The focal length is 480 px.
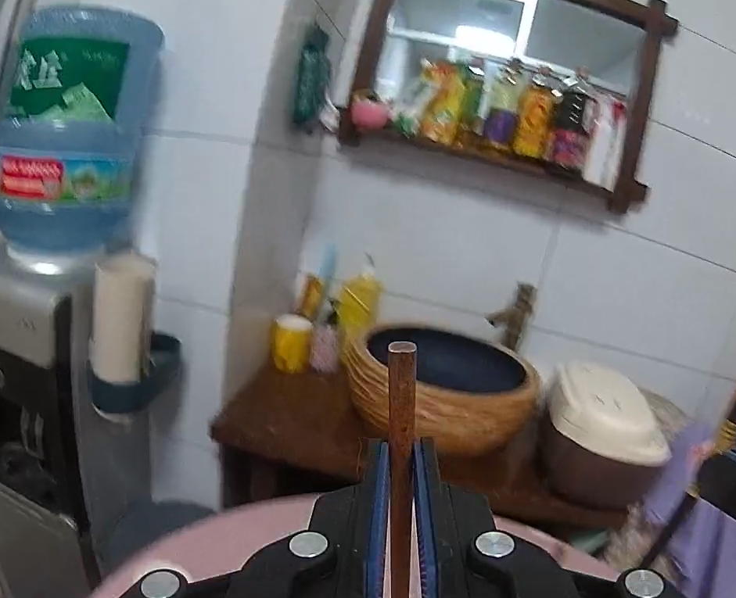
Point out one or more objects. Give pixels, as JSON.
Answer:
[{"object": "brown wooden chopstick", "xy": [399, 556]}]

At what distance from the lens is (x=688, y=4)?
0.86 metres

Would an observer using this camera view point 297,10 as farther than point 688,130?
No

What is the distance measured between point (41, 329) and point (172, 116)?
42.2 cm

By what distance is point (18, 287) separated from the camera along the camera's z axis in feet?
1.83

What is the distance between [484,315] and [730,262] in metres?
0.70

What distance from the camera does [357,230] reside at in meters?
1.15

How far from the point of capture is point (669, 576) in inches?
26.37

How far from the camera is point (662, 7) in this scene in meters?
0.85

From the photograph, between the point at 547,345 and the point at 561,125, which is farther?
the point at 547,345

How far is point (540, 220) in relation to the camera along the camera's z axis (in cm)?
107.5

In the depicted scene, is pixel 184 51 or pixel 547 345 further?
pixel 547 345

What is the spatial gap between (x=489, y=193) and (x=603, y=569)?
0.83 meters

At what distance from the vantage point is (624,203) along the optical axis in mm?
986

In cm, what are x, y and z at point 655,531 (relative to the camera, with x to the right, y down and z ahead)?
(53.7, 43.3, 70.6)

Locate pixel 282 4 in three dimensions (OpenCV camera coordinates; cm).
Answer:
(-14.8, -49.0, 68.0)

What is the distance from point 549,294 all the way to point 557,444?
18.38 inches

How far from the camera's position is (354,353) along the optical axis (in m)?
0.88
